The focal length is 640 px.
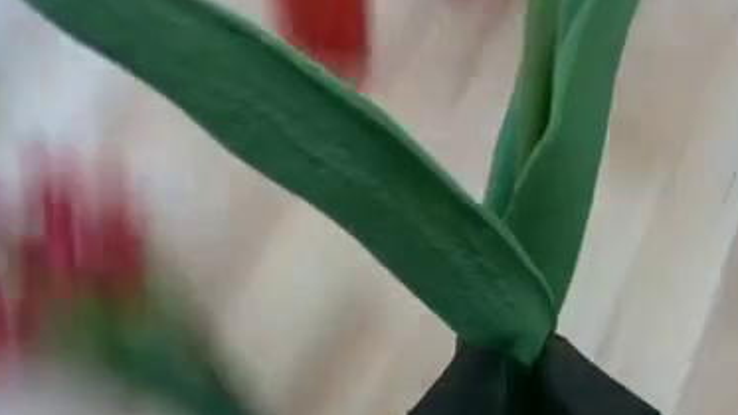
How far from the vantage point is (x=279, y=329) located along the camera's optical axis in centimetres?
32.6

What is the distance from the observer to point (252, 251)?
0.344m

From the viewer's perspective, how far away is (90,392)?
317 mm

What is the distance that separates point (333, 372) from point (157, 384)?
0.083 m

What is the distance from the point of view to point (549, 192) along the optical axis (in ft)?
0.322

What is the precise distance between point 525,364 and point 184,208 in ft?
0.961

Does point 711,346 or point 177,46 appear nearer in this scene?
point 177,46

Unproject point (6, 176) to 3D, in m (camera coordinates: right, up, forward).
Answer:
(-0.191, 0.015, 0.371)

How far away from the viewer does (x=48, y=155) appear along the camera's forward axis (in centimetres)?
37.6

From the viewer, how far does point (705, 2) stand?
0.403m

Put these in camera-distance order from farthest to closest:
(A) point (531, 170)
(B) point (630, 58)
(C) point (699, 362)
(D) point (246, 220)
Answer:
1. (B) point (630, 58)
2. (D) point (246, 220)
3. (C) point (699, 362)
4. (A) point (531, 170)

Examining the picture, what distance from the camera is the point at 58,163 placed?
0.373m

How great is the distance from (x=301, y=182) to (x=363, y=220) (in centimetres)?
1.1

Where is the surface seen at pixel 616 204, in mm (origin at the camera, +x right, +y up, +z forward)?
(138, 2, 344)

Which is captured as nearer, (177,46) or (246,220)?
(177,46)

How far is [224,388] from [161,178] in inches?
4.83

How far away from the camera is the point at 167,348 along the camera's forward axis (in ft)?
1.050
